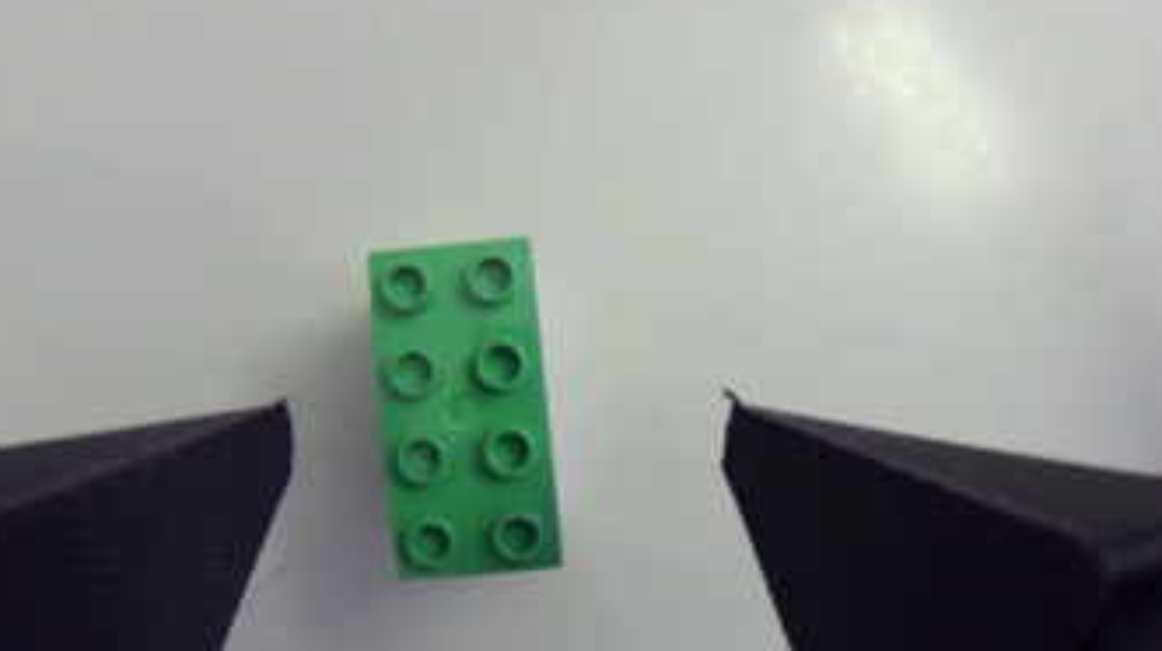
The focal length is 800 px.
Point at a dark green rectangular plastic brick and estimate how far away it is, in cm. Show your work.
Location: (449, 292)
Edges: (446, 245), (477, 572)
Span in pixels = sqrt((477 - 446)^2 + (572 - 245)^2) = 328 px
True span: about 6.2 cm
Depth = focal length * true span / span in pixels = 800 * 6.2 / 328 = 15.1 cm
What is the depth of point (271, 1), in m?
0.220
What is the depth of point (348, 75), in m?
0.215
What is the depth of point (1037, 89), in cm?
20.8
